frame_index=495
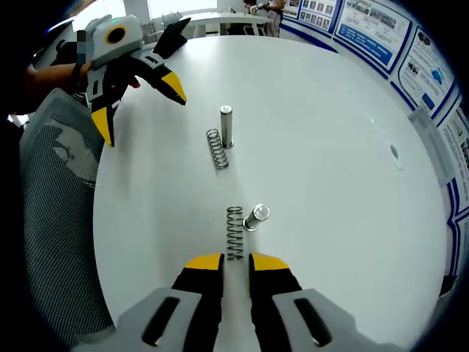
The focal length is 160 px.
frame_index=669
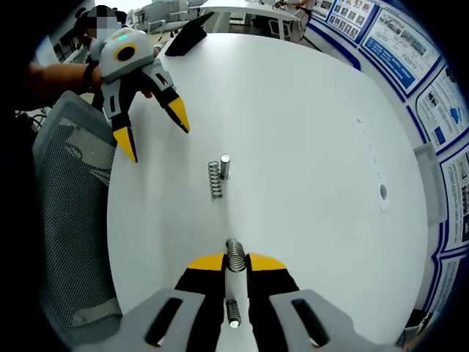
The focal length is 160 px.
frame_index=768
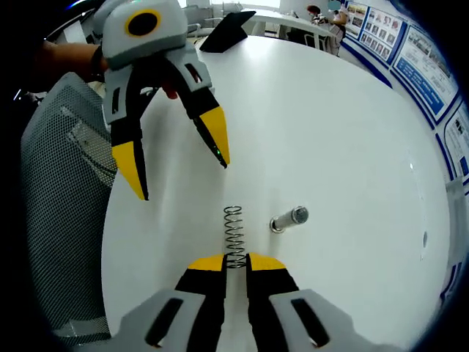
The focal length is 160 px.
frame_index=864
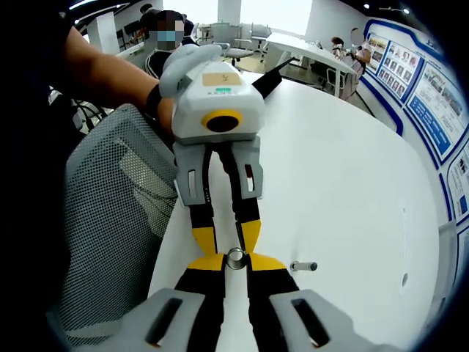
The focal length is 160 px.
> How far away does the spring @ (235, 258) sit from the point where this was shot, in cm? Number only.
11.9
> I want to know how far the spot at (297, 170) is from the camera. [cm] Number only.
28.3
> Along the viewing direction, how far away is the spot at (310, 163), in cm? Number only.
29.4
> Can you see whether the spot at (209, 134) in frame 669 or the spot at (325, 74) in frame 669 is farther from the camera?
spot at (325, 74) in frame 669
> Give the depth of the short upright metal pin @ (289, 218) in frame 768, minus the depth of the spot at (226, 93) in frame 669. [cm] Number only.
-18.2
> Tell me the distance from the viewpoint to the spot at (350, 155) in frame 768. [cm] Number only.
18.2
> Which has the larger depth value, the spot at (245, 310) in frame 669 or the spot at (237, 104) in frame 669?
spot at (237, 104) in frame 669
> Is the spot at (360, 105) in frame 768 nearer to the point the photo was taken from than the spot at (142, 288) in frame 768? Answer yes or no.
No
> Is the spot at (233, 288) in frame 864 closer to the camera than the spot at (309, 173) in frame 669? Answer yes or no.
Yes
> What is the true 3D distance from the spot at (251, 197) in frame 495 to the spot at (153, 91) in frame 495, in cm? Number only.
27.8
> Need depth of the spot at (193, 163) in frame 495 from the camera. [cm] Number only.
17.5
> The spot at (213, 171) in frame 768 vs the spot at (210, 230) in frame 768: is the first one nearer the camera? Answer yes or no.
No
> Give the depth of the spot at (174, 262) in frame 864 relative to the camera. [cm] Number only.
19.2
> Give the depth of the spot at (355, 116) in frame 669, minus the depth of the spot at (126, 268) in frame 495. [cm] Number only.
20.6
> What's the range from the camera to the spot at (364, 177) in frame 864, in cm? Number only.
28.9
